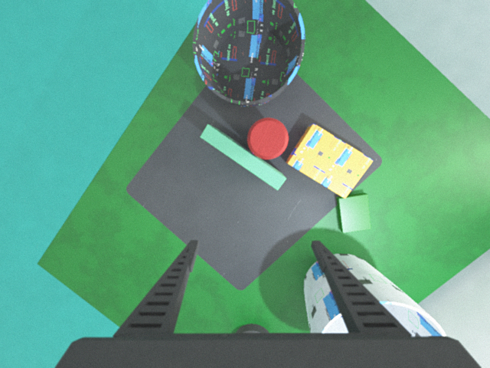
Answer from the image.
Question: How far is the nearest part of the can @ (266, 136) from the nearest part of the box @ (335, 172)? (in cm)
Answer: 2.8

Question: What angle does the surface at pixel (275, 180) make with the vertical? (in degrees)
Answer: 90

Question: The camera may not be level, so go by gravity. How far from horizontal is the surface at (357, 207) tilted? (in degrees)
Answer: 0

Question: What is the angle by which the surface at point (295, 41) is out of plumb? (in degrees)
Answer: 10

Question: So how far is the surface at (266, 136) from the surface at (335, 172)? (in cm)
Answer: 17.2

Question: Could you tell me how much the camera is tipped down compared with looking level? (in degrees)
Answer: 79

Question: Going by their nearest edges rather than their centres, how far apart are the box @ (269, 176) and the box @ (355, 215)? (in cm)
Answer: 11.8

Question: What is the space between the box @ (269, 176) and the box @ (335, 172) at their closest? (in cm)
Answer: 2.2

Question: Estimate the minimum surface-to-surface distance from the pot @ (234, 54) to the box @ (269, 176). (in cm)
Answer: 4.5

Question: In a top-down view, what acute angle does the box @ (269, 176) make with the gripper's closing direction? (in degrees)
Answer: 34

